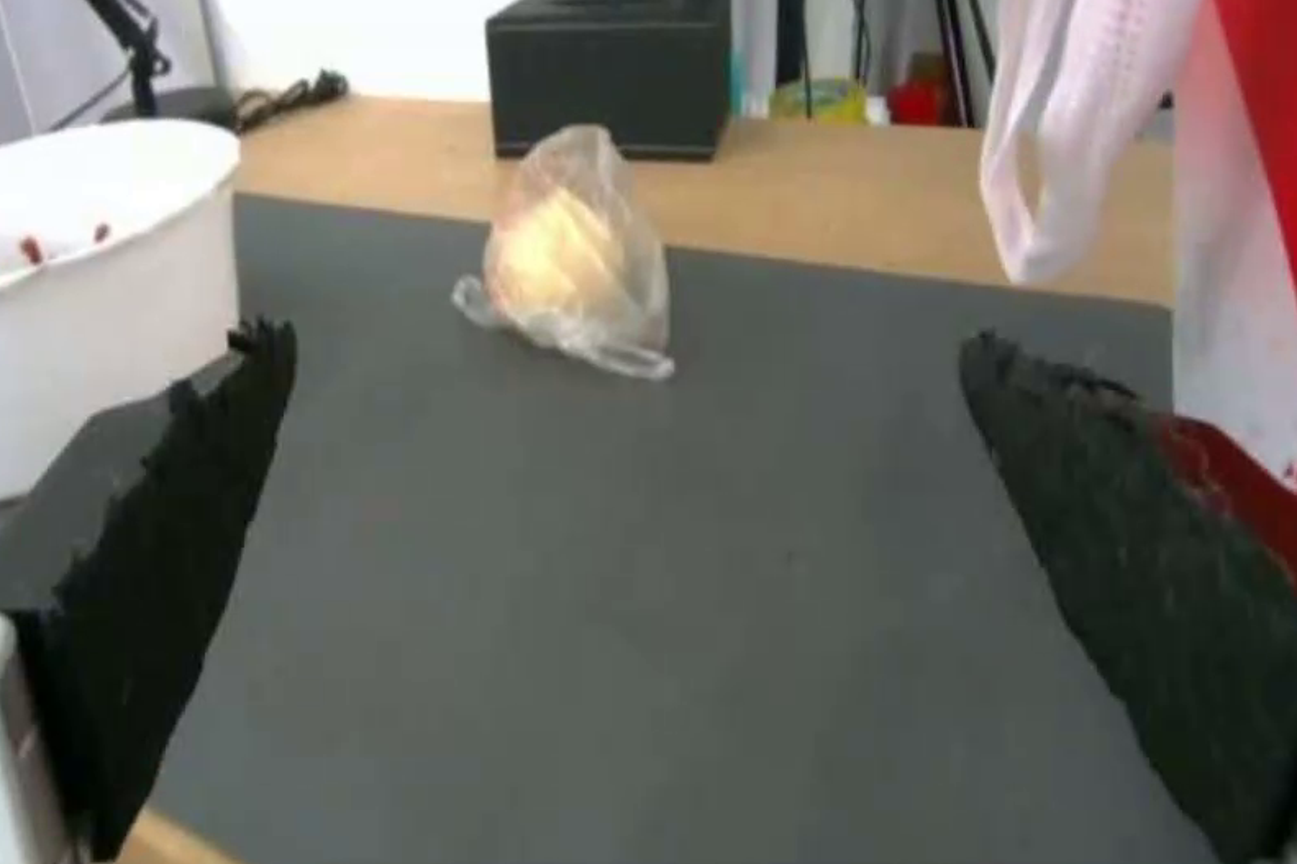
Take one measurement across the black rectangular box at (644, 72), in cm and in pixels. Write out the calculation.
Physical size ≈ 21.1 cm
Opposite edges: (491, 72), (730, 72)
Apparent size = 730 − 491 = 239 px
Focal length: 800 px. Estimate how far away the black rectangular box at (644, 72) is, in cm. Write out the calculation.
Depth = focal length × physical size / apparent size = 800 × 21.1 / 239 = 70.6 cm
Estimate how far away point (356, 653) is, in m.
0.316
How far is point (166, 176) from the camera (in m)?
0.523
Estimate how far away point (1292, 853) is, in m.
0.074
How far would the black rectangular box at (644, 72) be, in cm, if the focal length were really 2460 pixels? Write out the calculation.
Depth = focal length × physical size / apparent size = 2460 × 21.1 / 239 = 217.2 cm
